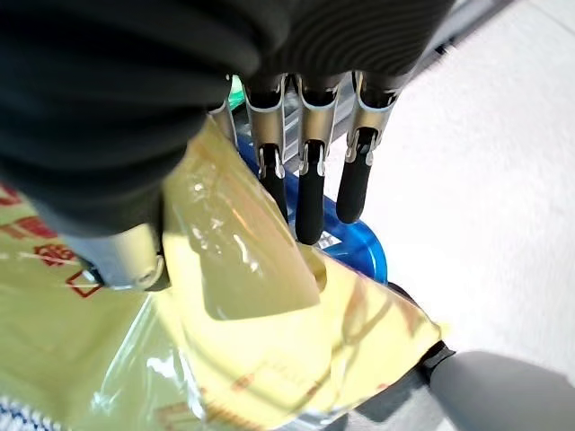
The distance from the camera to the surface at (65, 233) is 2.4 in.
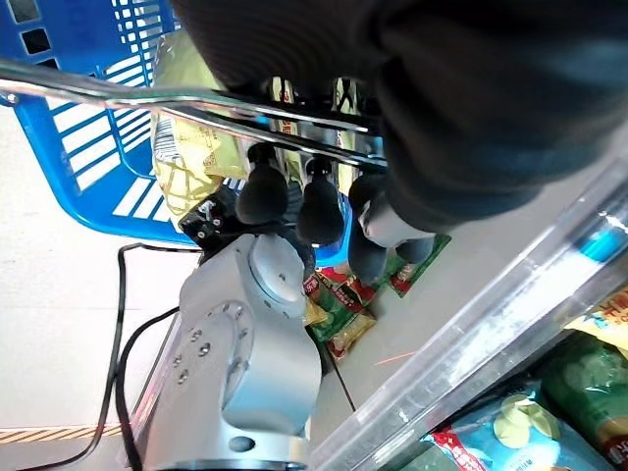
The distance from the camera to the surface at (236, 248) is 5.7 in.
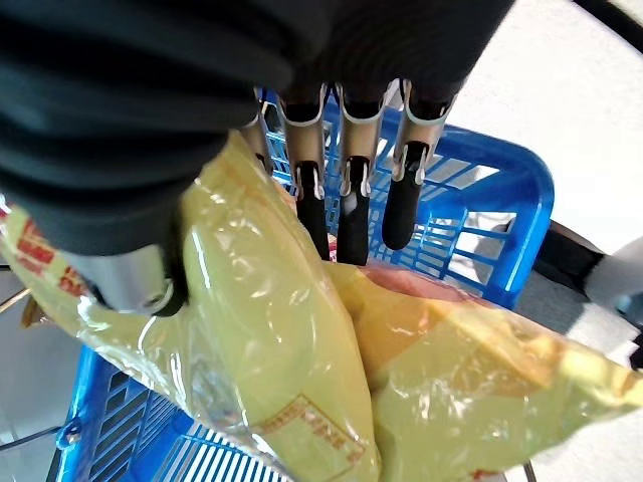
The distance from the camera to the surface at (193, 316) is 3.2 in.
